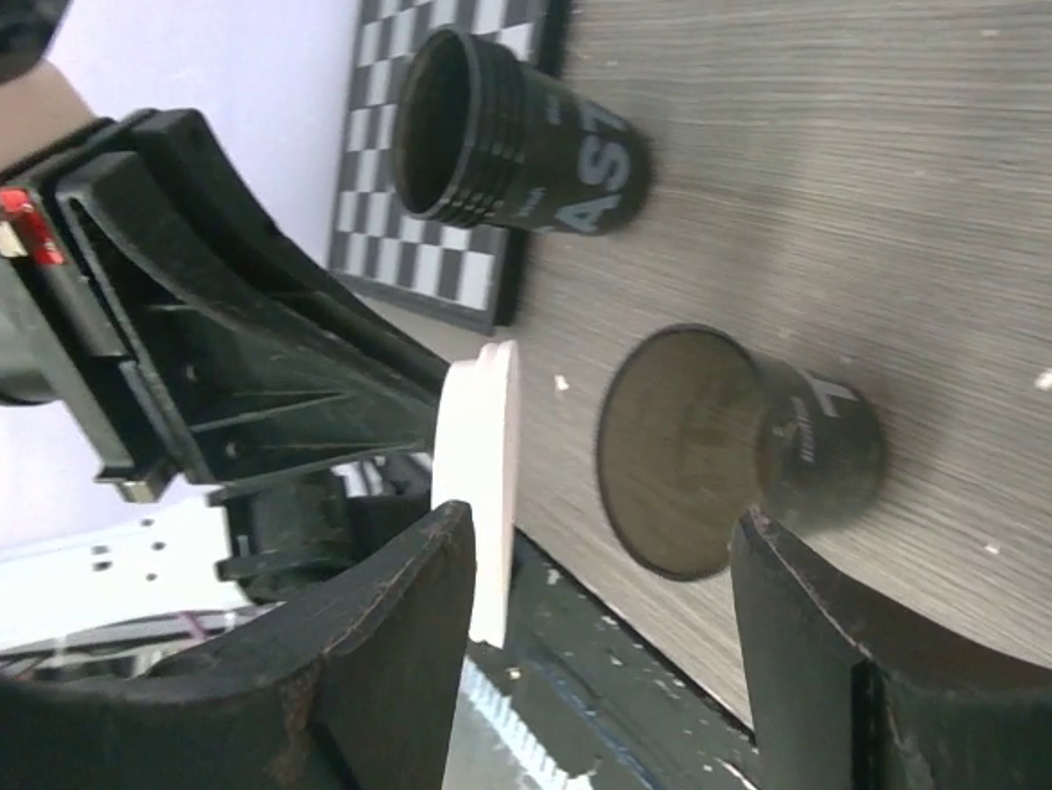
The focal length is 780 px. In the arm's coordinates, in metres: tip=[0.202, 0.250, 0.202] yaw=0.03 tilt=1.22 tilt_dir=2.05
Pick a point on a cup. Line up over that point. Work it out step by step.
Cup: at (792, 430)
Spot straight below the gripper: (1018, 526)
Gap right in the image ≈ -0.033 m
Gap up in the image ≈ 0.031 m
Image right, in the arm's axes = (cos(yaw), sin(yaw)) = (cos(0.03), sin(0.03)) = (1.000, 0.030)
Image up, in the arm's axes = (-sin(yaw), cos(yaw)) = (-0.030, 1.000)
Move = gap right × image right + gap up × image up = -0.033 × (1.000, 0.030) + 0.031 × (-0.030, 1.000) = (-0.034, 0.030) m
Goal = tip + move = (0.202, 0.250) + (-0.034, 0.030) = (0.168, 0.280) m
Distance to move = √((-0.034)² + 0.030²) = 0.045 m
Lined up to begin with (within 0.02 m)? 0.045 ≥ 0.02, so no
